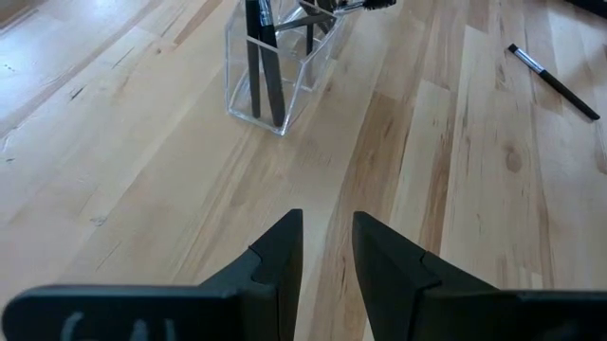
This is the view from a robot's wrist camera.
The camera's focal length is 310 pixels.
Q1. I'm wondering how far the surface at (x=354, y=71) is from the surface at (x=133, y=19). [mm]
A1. The distance is about 211 millimetres.

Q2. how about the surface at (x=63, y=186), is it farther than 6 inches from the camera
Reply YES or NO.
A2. YES

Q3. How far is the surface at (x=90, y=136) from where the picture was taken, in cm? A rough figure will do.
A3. It's roughly 21 centimetres from the lens.

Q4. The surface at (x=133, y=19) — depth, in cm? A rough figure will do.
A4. It's 28 centimetres away.

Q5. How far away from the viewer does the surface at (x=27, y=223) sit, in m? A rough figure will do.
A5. Its depth is about 0.18 metres.

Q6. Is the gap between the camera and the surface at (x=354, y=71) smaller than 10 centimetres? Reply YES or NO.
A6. NO

